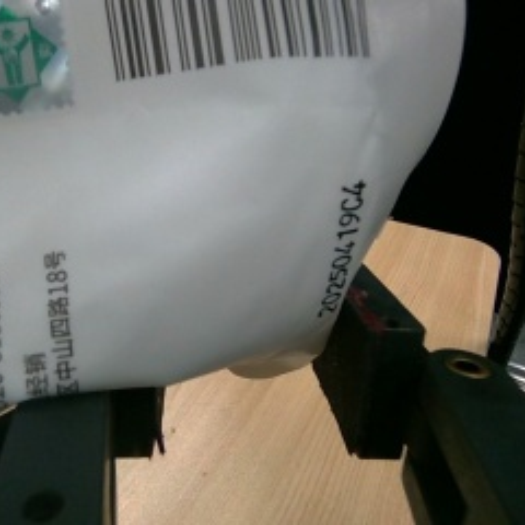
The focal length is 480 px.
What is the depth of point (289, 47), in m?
0.06
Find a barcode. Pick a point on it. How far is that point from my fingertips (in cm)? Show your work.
Where the fingertips would meet: at (233, 294), depth: about 11.4 cm
Barcode: at (171, 36), depth: about 6.1 cm
Ahead = object depth - fingertip depth = 6.1 - 11.4 = -5.3 cm
Right of the fingertips: about -1.2 cm
Down from the fingertips: about -3.7 cm
Total distance = sqrt(ahead^2 + right^2 + down^2) = sqrt((-5.3)^2 + (-1.2)^2 + (-3.7)^2) = 6.6 cm
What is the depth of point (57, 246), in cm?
6.1
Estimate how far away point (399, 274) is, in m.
0.32
